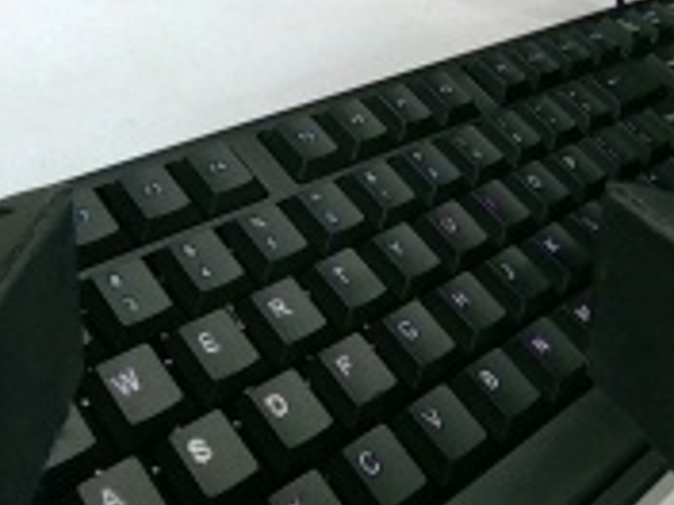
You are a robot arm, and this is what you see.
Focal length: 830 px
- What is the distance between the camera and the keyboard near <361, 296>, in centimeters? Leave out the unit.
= 18.8
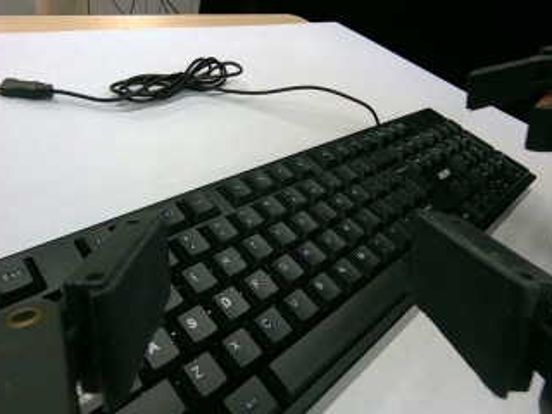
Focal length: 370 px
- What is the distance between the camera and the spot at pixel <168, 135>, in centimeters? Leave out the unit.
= 28.4
